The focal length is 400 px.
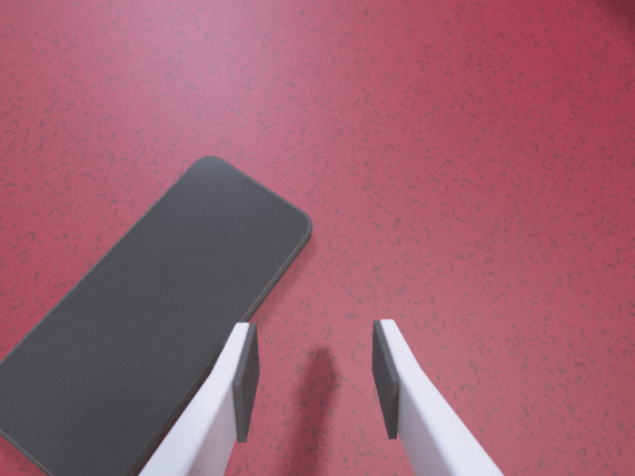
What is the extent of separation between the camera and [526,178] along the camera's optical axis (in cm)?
22.1

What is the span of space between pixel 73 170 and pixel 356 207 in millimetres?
142

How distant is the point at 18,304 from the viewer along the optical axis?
172mm

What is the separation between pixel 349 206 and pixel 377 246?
2.5 cm

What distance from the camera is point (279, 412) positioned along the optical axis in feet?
0.538

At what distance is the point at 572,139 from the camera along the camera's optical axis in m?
0.235

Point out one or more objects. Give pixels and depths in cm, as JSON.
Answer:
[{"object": "phone", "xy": [141, 329], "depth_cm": 16.4}]

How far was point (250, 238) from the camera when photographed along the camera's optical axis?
184 mm

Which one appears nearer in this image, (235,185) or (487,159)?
(235,185)

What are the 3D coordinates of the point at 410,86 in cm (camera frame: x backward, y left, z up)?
(-24.0, -5.5, 9.0)

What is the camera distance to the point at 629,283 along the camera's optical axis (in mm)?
201

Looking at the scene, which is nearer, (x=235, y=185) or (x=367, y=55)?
(x=235, y=185)

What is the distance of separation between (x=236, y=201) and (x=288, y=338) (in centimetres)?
6.8

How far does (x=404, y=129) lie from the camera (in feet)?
0.745

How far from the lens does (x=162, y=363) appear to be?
0.160m

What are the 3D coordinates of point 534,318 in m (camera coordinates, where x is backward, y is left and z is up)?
(-0.190, -0.102, -0.038)

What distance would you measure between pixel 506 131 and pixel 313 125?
0.111 m
